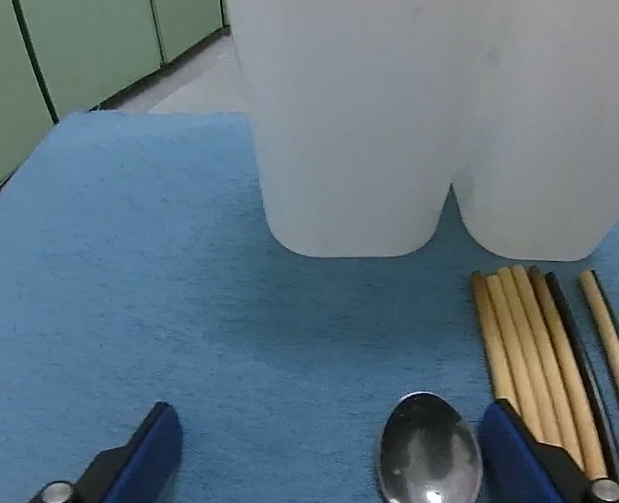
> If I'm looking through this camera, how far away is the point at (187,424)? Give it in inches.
4.5
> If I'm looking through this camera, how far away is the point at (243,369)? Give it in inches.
5.0
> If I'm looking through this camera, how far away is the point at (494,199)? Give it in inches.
5.3
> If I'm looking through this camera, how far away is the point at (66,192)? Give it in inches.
7.7
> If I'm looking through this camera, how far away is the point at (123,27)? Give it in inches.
47.2
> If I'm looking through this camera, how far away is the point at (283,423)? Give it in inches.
4.5
